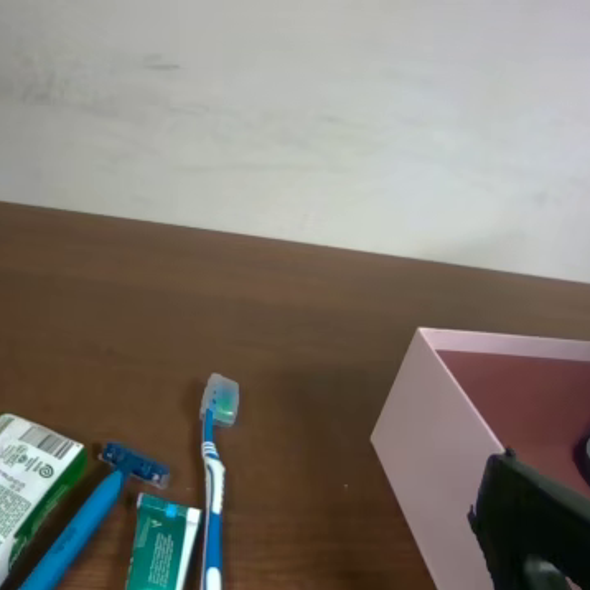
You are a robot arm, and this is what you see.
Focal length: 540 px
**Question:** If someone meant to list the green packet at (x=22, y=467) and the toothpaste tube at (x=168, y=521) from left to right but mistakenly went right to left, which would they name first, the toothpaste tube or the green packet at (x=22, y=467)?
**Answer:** the toothpaste tube

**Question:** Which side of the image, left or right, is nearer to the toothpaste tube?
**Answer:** left

